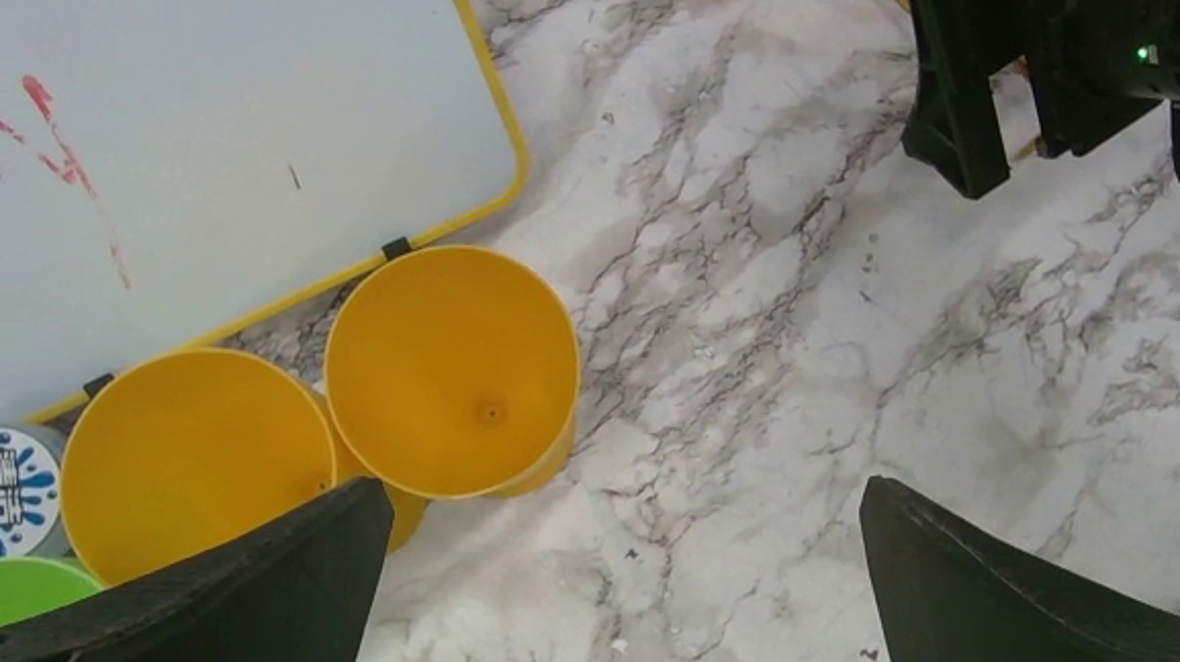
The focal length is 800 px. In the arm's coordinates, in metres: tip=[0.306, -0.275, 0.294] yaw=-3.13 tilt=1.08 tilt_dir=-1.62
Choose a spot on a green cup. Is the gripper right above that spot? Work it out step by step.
Green cup: at (37, 585)
Where the gripper would land: (589, 538)
Offset right in the image ~ -0.173 m
Offset up in the image ~ -0.020 m
Image right, in the arm's axes = (cos(yaw), sin(yaw)) = (cos(-3.13), sin(-3.13)) = (-1.000, -0.012)
Image up, in the arm's axes = (-sin(yaw), cos(yaw)) = (0.012, -1.000)
Move = offset right * image right + offset up * image up = -0.173 * (-1.000, -0.012) + (-0.020) * (0.012, -1.000) = (0.173, 0.022) m
Goal = tip + move = (0.306, -0.275) + (0.173, 0.022) = (0.479, -0.253) m
Length of the move = sqrt(0.173**2 + 0.022**2) = 0.174 m
Lined up (within 0.02 m)? 0.174 >= 0.02, so no
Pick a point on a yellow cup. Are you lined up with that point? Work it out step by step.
Yellow cup: at (452, 366)
Where the gripper would land: (589, 538)
Offset right in the image ~ -0.061 m
Offset up in the image ~ 0.069 m
Image right, in the arm's axes = (cos(yaw), sin(yaw)) = (cos(-3.13), sin(-3.13)) = (-1.000, -0.012)
Image up, in the arm's axes = (-sin(yaw), cos(yaw)) = (0.012, -1.000)
Move = offset right * image right + offset up * image up = -0.061 * (-1.000, -0.012) + 0.069 * (0.012, -1.000) = (0.062, -0.068) m
Goal = tip + move = (0.306, -0.275) + (0.062, -0.068) = (0.368, -0.343) m
Length of the move = sqrt(0.062**2 + (-0.068)**2) = 0.092 m
Lined up (within 0.02 m)? 0.092 >= 0.02, so no
